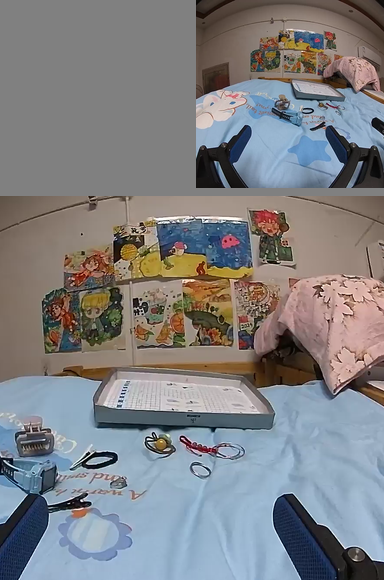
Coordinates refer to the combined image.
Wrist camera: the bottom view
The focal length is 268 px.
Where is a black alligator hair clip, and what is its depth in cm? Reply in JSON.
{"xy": [73, 503], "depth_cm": 26.3}
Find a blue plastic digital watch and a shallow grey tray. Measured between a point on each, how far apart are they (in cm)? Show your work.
Blue plastic digital watch: pixel (28, 473), depth ≈ 29.2 cm
Shallow grey tray: pixel (184, 422), depth ≈ 48.3 cm
Gap in the image plane ≈ 21.3 cm
Depth gap = 48.3 - 29.2 = 19.1 cm
Distance = √(gap in the image plane² + depth gap²) = √(21.3² + 19.1²) = 28.6 cm
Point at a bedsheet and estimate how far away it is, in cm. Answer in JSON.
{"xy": [308, 475], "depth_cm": 26.9}
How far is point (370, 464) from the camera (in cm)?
23.6
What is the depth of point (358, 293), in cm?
53.6
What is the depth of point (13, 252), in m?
1.29
